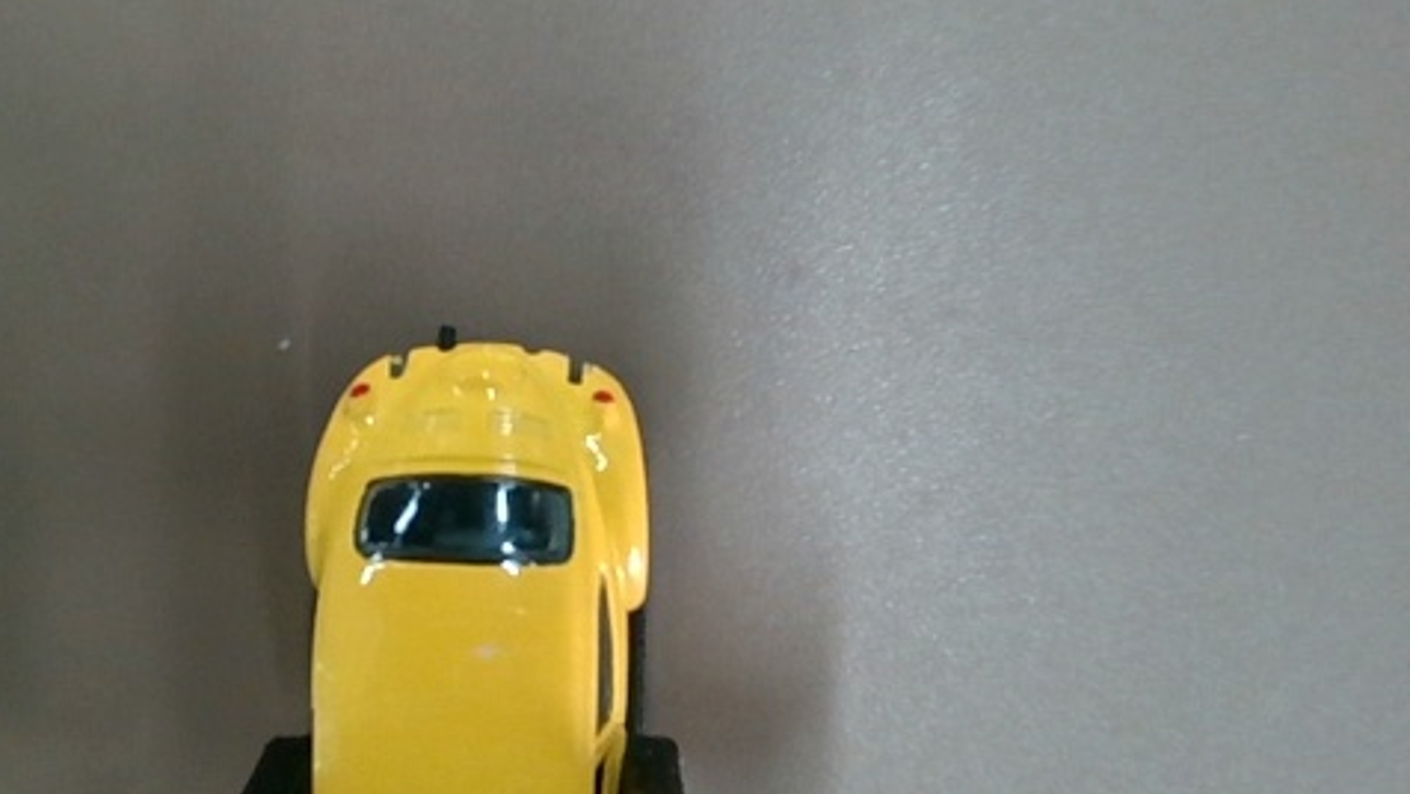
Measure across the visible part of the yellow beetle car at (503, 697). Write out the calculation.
Real size ~ 3.5 cm
Edges: (312, 694), (625, 700)
Size in pixels = sqrt((625 - 312)**2 + (700 - 694)**2) = 313 px
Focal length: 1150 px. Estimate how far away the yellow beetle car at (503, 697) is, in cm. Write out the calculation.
Distance = focal length * real size / size in pixels = 1150 * 3.5 / 313 = 12.9 cm
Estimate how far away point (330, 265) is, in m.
0.16
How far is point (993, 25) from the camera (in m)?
0.15
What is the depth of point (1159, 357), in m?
0.16
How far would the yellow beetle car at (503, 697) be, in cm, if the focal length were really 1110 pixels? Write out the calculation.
Distance = focal length * real size / size in pixels = 1110 * 3.5 / 313 = 12.4 cm
